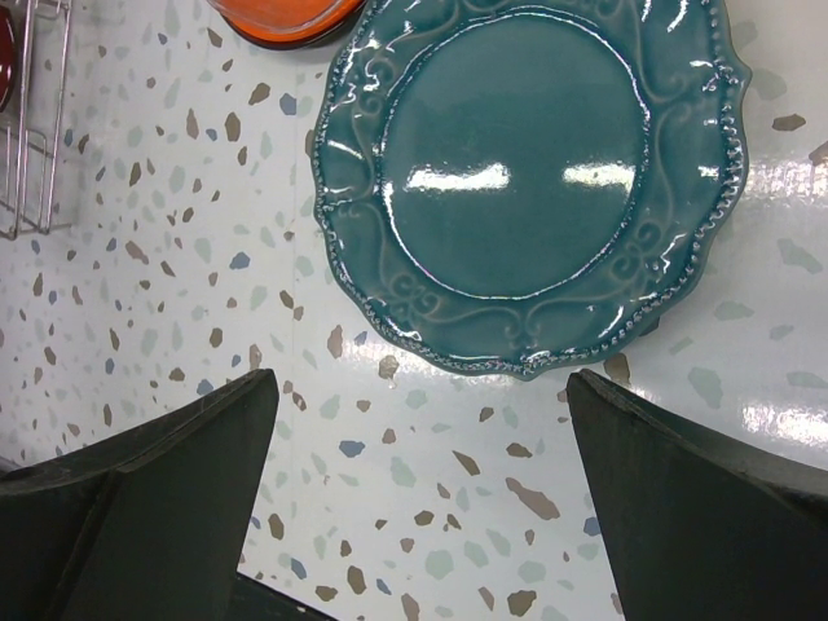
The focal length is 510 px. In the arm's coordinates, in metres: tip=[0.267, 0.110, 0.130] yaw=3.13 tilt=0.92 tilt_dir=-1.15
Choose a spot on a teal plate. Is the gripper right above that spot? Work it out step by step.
Teal plate: pixel (531, 164)
Going straight down, the gripper lands at: (523, 344)
Offset right in the picture ≈ -0.001 m
Offset up in the picture ≈ 0.083 m
Picture right, in the arm's axes = (cos(yaw), sin(yaw)) = (cos(3.13), sin(3.13)) = (-1.000, 0.012)
Picture up, in the arm's axes = (-sin(yaw), cos(yaw)) = (-0.012, -1.000)
Move = offset right × picture right + offset up × picture up = -0.001 × (-1.000, 0.012) + 0.083 × (-0.012, -1.000) = (0.000, -0.083) m
New position = tip + move = (0.267, 0.110) + (0.000, -0.083) = (0.267, 0.027) m
Length of the move = √(0.000² + (-0.083)²) = 0.083 m
Lined up (within 0.02 m)? 0.083 ≥ 0.02, so no
